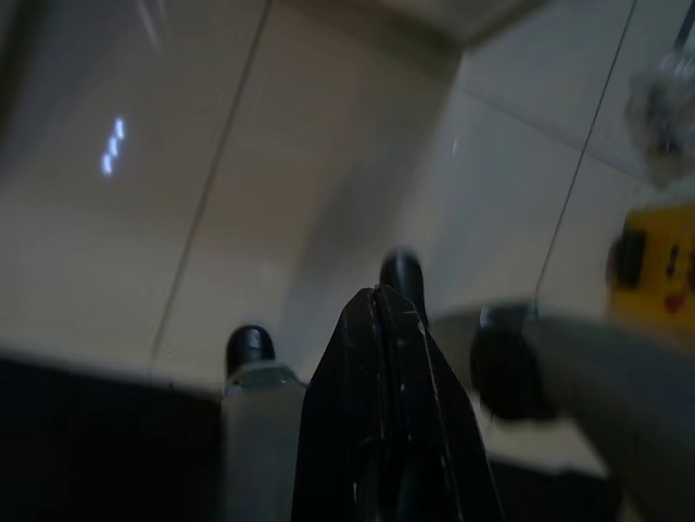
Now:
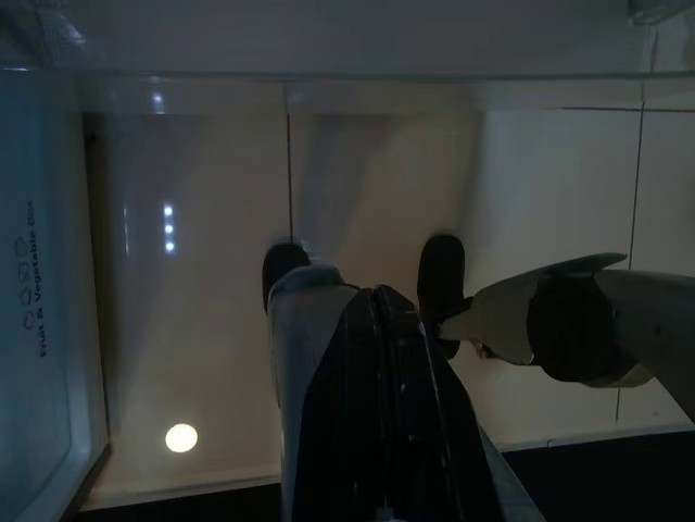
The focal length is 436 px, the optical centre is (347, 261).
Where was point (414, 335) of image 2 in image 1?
on the gripper
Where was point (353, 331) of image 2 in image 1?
on the gripper
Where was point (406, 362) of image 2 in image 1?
on the gripper
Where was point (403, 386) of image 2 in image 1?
on the gripper
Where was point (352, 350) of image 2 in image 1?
on the gripper
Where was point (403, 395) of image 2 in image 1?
on the gripper
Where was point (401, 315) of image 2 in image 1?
on the gripper
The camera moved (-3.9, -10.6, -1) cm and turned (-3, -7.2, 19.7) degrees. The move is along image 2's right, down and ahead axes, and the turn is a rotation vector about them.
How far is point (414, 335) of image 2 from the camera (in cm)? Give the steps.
Match in image 1: it moves with the camera, so can't triangulate
Estimated depth: about 8.0 cm
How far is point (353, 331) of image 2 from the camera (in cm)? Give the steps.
Match in image 1: it moves with the camera, so can't triangulate
Estimated depth: about 8.5 cm
